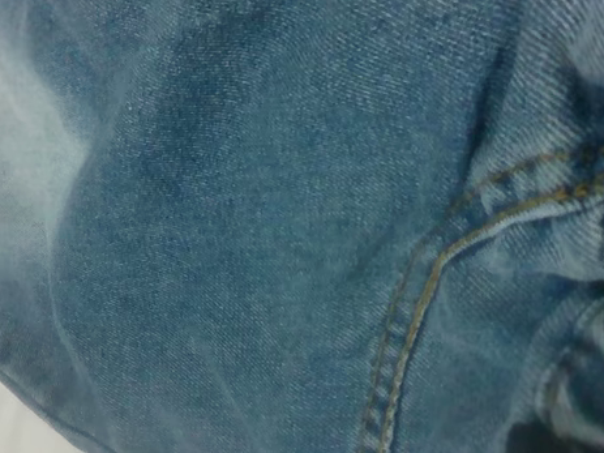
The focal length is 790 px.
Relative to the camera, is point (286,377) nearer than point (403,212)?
No.
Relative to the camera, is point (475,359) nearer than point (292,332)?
Yes.
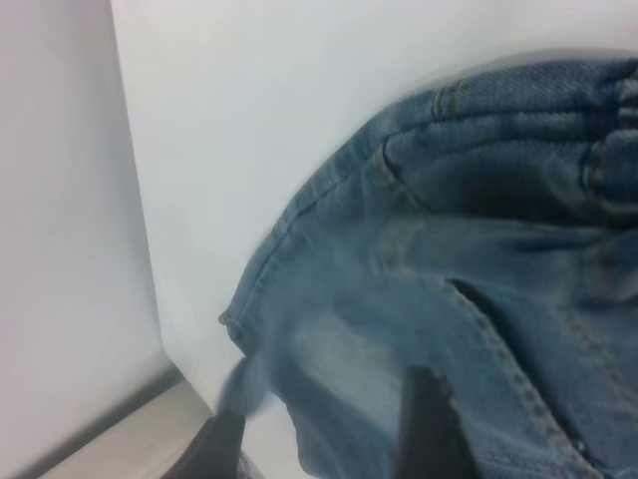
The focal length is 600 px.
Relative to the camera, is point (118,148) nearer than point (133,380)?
Yes.
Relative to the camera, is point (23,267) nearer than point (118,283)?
Yes.
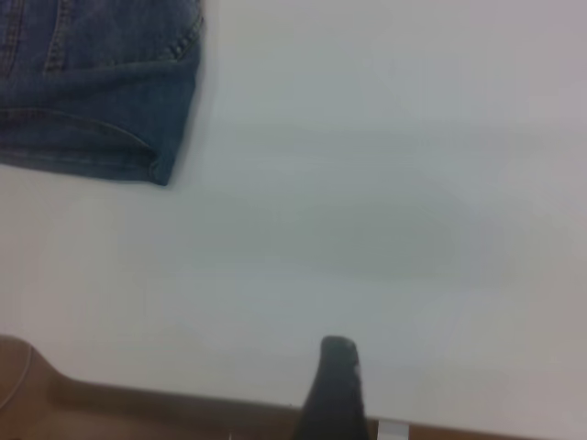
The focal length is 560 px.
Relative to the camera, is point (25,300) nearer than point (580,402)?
No.
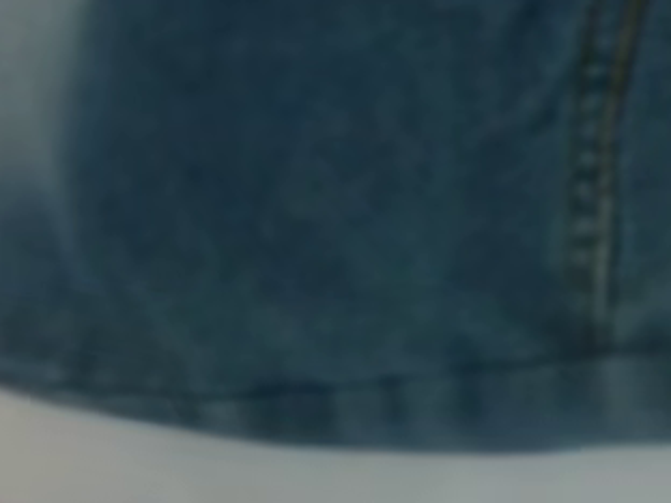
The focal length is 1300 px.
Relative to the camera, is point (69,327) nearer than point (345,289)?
No.
